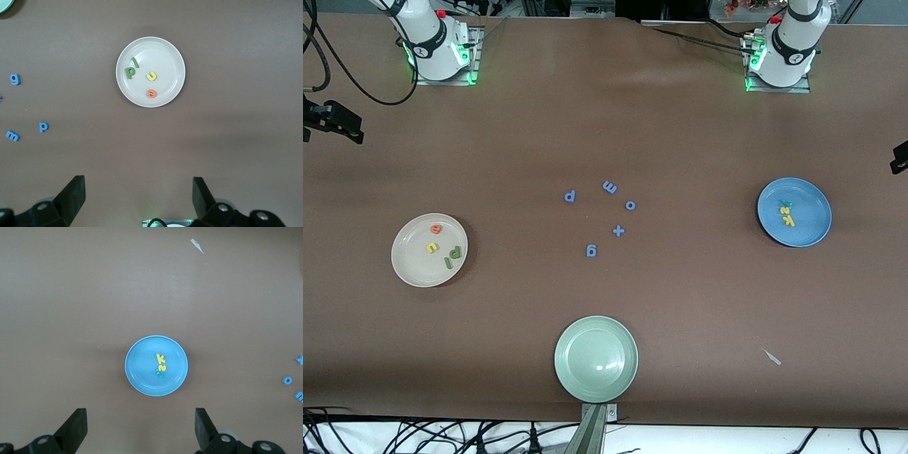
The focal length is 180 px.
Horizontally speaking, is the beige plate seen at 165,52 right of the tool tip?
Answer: Yes.
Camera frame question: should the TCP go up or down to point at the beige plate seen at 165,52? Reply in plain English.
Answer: Go up to aim at the beige plate seen at 165,52.
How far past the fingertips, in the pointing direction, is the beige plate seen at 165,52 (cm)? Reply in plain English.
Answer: Looks like 38.6 centimeters.
